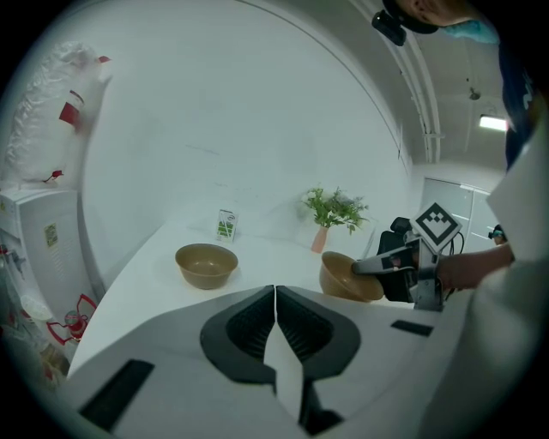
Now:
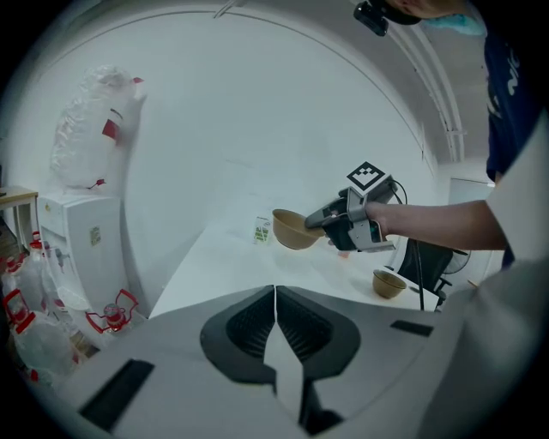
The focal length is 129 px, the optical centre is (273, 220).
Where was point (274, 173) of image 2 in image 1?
[241, 161]
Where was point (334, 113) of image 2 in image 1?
[312, 103]
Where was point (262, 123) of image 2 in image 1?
[232, 107]
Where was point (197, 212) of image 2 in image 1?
[155, 204]
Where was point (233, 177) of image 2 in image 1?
[195, 164]
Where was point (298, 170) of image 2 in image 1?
[270, 159]
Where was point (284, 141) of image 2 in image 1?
[255, 126]
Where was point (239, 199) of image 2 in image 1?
[202, 189]
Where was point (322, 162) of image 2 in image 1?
[296, 152]
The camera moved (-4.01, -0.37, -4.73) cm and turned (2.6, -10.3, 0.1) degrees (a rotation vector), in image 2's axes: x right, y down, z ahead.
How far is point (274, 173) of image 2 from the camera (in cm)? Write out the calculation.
In image 1: (241, 161)
Lens distortion: small
With the camera's turn undone = (241, 161) rotated by (-2.6, 10.3, -0.1) degrees = (265, 169)
Disparity in x = 265 − 274 = -9 px, too small to triangulate
Estimated depth ≈ 55.8 cm
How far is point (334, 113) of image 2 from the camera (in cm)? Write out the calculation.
In image 1: (312, 103)
Lens distortion: too large to triangulate
Estimated depth ≈ 57.4 cm
